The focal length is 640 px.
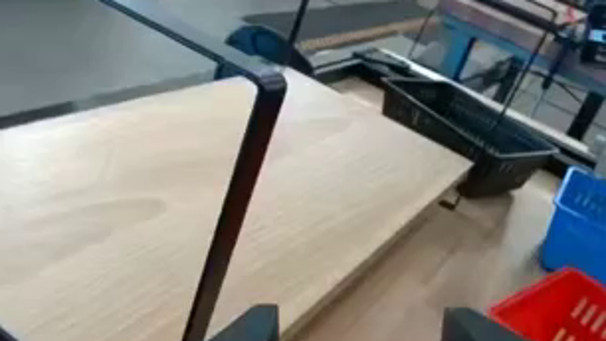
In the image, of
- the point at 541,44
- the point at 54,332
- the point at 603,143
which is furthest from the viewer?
the point at 541,44

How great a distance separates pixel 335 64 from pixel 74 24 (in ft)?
8.544

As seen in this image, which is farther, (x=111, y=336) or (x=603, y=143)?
(x=603, y=143)

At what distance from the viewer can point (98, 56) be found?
110.80 inches

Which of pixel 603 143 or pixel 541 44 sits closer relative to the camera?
pixel 603 143

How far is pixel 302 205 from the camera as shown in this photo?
1.267ft

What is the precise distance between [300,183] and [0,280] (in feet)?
0.654

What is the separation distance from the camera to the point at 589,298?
38.9cm

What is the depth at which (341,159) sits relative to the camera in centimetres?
46.3

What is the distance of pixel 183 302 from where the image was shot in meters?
0.278

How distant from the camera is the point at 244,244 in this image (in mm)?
332

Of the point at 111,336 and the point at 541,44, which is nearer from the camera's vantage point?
the point at 111,336

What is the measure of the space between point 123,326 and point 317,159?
0.225 meters

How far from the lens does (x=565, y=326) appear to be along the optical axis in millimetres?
396

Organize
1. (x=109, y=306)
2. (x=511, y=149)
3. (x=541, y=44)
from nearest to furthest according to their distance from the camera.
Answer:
1. (x=109, y=306)
2. (x=511, y=149)
3. (x=541, y=44)

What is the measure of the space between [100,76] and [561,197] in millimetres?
2382

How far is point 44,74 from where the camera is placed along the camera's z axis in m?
2.484

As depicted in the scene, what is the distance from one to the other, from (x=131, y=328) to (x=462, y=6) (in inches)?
65.81

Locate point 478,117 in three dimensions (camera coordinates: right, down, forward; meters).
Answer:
(0.209, -0.061, 0.767)

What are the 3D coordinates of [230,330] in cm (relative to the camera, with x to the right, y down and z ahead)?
(-1.1, 2.3, 9.3)

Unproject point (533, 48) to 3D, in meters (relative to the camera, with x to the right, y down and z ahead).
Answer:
(0.599, -0.313, 1.683)

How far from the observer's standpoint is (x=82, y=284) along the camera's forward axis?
10.44 inches

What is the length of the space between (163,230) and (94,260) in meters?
0.045
